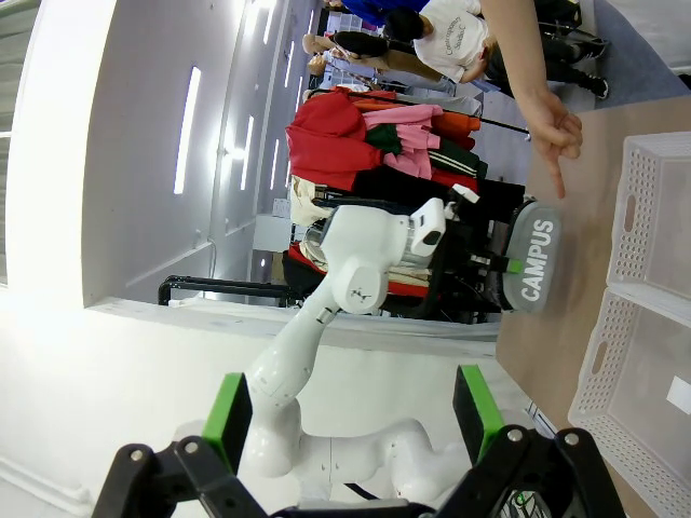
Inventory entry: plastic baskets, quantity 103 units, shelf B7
Q: Depth of point 279,91 from the viewer? No need to be exact. Answer in a sentence.
A: Along the camera's viewing axis, point 279,91 is 5.6 m out.
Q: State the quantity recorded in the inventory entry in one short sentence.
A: The recorded quantity is 103 units.
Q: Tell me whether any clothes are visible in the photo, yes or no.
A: Yes, there are clothes.
Q: Compare the point at 537,260 with point 462,288: which one is closer to the camera? Answer in a sentence.
A: Of the point at 537,260 and point 462,288, nearest the camera position is the point at 537,260.
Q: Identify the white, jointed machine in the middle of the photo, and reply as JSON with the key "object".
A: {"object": "robot arm"}
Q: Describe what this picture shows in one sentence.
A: A white robot arm works at a brown table with white plastic baskets, while a person's hand reaches in and racks of clothes and people are visible in the background.
